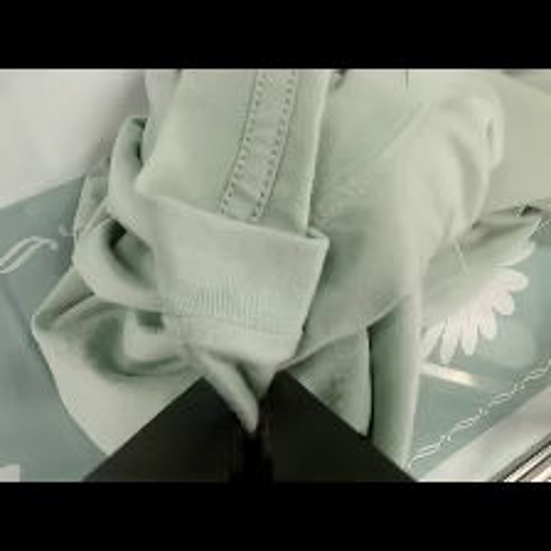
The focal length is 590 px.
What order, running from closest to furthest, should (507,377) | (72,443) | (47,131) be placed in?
1. (47,131)
2. (72,443)
3. (507,377)

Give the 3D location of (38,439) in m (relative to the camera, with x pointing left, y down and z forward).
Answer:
(0.094, 0.066, 0.254)

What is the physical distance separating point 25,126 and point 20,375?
0.326 ft

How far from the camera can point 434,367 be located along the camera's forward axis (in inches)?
14.50

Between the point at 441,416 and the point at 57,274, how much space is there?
0.27 m

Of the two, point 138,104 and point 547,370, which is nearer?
point 138,104

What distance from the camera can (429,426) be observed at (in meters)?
0.38

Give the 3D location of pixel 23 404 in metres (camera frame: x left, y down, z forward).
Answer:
(0.097, 0.050, 0.246)

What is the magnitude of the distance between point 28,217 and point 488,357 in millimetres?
301

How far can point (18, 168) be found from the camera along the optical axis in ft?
0.72

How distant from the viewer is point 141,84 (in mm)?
233

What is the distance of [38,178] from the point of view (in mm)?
224

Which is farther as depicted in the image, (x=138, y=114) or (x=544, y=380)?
(x=544, y=380)

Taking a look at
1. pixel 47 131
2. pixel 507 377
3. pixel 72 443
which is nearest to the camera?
pixel 47 131

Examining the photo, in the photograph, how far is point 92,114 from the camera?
22.7 cm

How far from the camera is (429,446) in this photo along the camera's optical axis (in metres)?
0.39

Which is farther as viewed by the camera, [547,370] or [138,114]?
[547,370]

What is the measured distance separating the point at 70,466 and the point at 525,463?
0.35 metres

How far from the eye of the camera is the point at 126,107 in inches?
9.17

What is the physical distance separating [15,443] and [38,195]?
0.347 feet

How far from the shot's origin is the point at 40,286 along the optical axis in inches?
9.29

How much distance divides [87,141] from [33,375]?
98mm

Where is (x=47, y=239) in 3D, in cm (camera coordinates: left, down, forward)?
(8.2, -1.8, 23.2)
